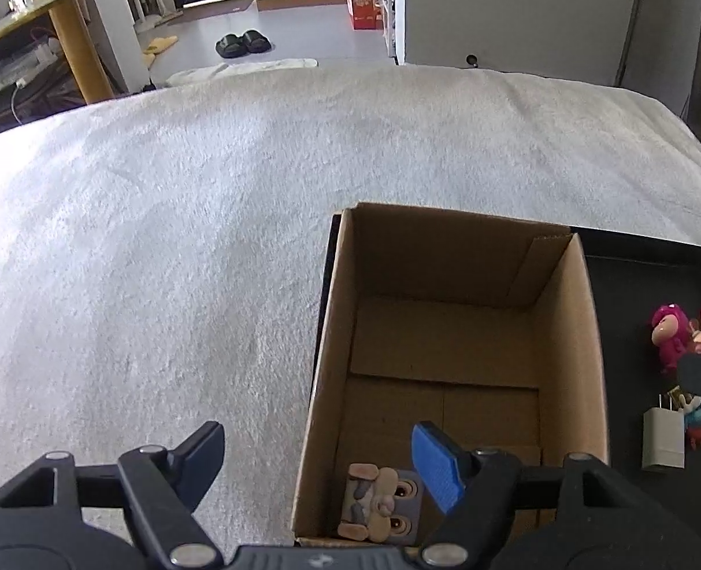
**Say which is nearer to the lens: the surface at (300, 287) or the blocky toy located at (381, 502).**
blocky toy located at (381, 502)

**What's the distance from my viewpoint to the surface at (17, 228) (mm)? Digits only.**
454

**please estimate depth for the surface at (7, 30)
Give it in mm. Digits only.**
488

